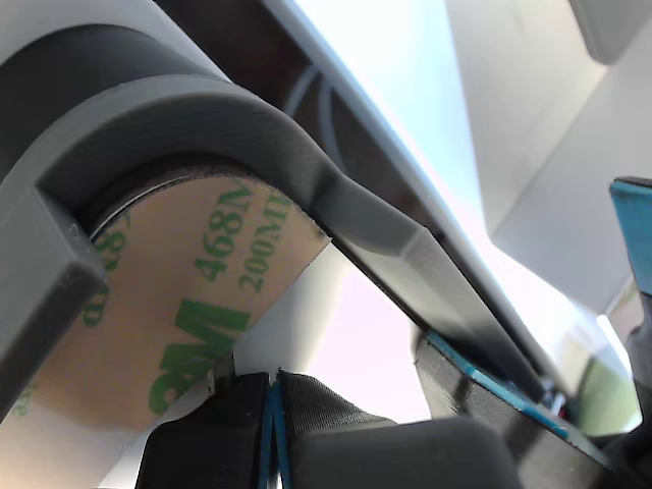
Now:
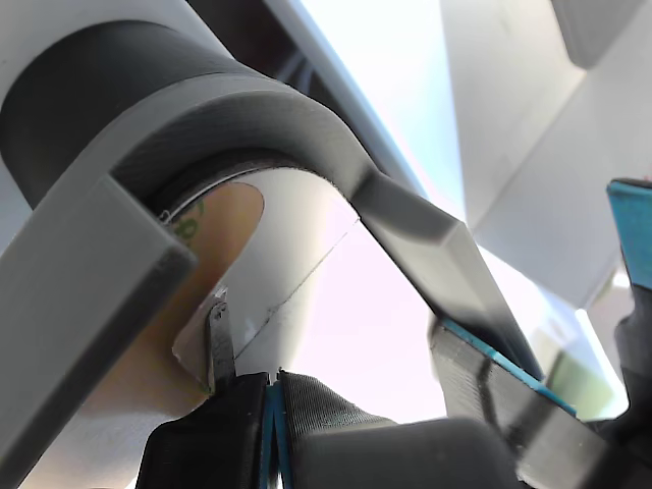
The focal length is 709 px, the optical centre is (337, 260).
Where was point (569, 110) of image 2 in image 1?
[591, 108]
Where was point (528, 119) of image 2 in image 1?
[547, 118]
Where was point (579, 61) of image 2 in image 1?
[599, 57]
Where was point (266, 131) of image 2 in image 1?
[205, 136]
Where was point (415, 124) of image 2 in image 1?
[424, 125]
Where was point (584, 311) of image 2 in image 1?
[605, 317]
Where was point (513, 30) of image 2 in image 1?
[528, 25]
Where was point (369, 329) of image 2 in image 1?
[341, 344]
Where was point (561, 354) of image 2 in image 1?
[592, 360]
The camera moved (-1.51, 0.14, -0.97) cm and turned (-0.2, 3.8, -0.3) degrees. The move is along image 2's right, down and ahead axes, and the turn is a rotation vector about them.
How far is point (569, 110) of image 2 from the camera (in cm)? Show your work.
Match in image 1: (591, 108)
Lens distortion: too large to triangulate
Estimated depth ≈ 34.8 cm
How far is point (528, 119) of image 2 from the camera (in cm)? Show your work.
Match in image 1: (547, 118)
Lens distortion: too large to triangulate
Estimated depth ≈ 33.3 cm
